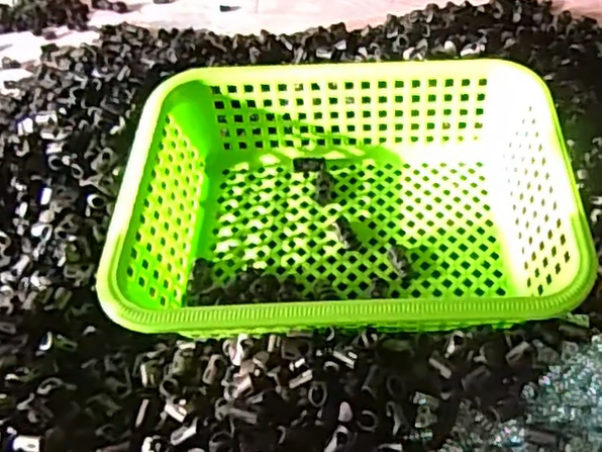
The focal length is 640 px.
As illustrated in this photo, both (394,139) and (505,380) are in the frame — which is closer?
(505,380)

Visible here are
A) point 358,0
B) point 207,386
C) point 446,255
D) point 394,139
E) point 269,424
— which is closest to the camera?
point 269,424

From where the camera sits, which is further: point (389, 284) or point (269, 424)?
point (389, 284)

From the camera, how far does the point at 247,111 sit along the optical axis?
0.523 m

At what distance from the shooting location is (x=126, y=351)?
462 millimetres

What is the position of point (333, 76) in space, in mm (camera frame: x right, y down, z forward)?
(27, -118, 500)

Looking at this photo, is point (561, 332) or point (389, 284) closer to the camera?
point (561, 332)

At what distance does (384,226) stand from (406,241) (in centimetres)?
2.2

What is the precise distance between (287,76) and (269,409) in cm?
25.2

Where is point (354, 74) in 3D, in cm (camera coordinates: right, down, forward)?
(4.2, -11.9, 49.7)

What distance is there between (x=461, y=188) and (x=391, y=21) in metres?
0.213

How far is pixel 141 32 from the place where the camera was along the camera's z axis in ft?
2.684

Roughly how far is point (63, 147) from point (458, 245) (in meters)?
0.322

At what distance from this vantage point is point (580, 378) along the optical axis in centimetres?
39.0

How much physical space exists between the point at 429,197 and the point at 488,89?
0.320ft

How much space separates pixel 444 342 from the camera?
0.410 meters

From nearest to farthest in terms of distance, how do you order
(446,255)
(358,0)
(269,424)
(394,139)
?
(269,424)
(446,255)
(394,139)
(358,0)

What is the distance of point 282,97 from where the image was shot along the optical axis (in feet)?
1.682

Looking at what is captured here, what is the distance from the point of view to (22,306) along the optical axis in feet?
1.505

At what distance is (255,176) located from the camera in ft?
1.777

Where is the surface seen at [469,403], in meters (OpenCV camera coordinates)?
(0.103, 0.107, 0.391)

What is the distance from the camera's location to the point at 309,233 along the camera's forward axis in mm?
500

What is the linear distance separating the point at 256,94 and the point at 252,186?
7.5 centimetres
